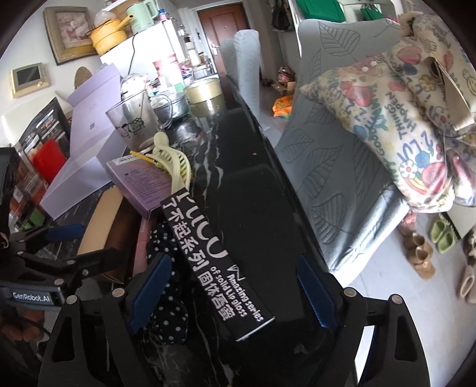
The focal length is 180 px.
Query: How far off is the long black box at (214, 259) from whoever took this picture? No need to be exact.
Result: That's 4 inches.
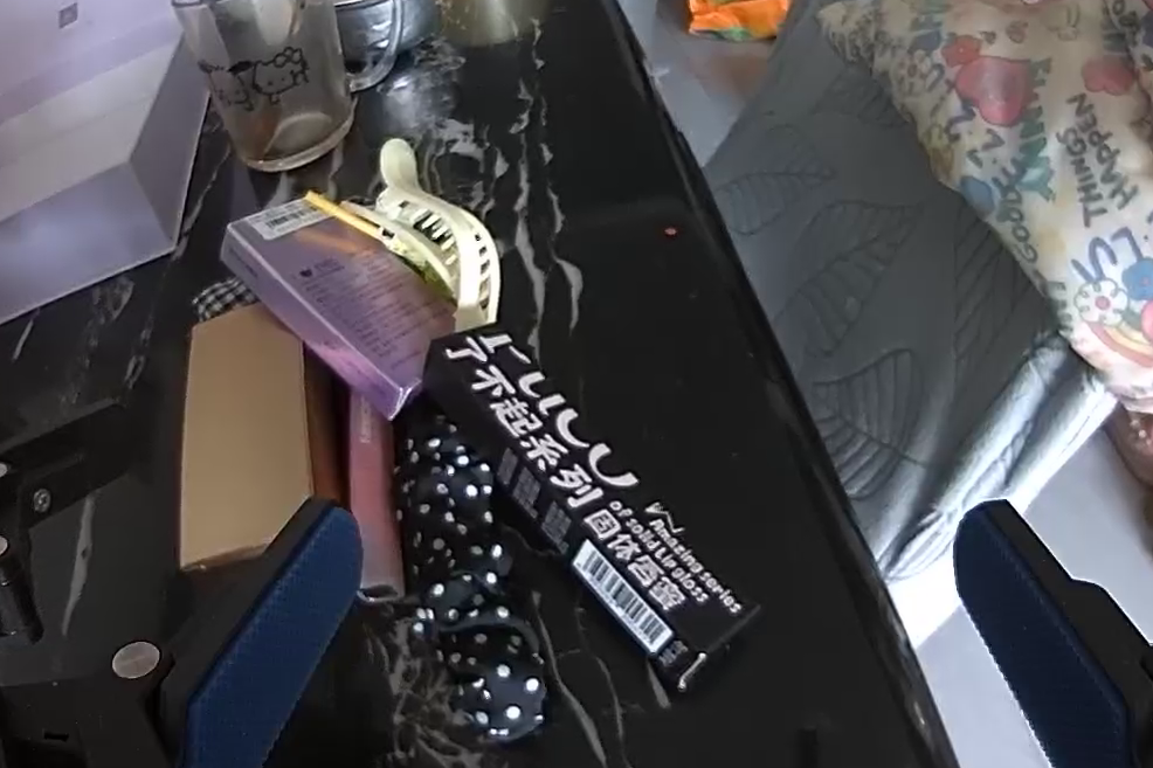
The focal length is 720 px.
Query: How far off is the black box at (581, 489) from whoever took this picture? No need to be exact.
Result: That's 7 inches.
